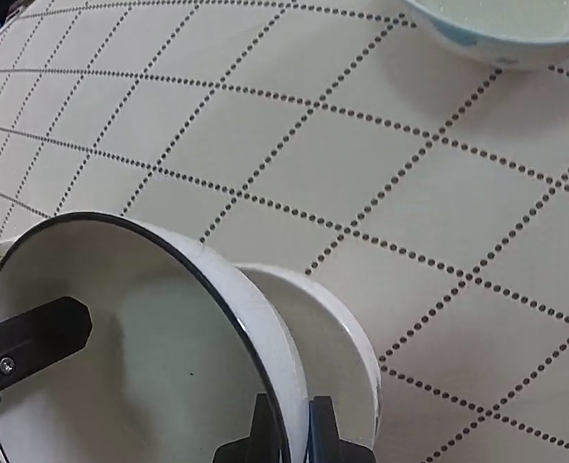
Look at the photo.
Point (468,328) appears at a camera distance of 180mm.
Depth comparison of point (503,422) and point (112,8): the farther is point (112,8).
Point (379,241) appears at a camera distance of 198mm.
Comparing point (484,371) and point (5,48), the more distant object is point (5,48).
